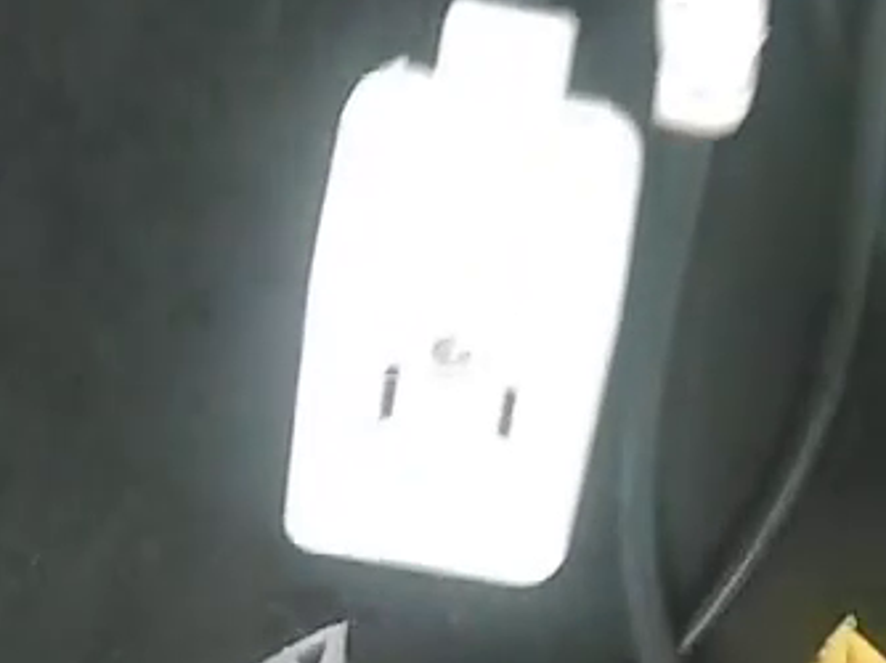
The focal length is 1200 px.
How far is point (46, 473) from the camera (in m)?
0.139
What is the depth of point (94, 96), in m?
0.123
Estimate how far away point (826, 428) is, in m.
0.137
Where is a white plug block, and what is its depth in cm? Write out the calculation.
Location: (481, 202)
Edges: (416, 567), (518, 9)
Apparent size = √((518 - 416)² + (567 - 9)²) = 567 px
Actual size ≈ 5.2 cm
Depth = focal length × actual size / apparent size = 1200 × 5.2 / 567 = 11.0 cm
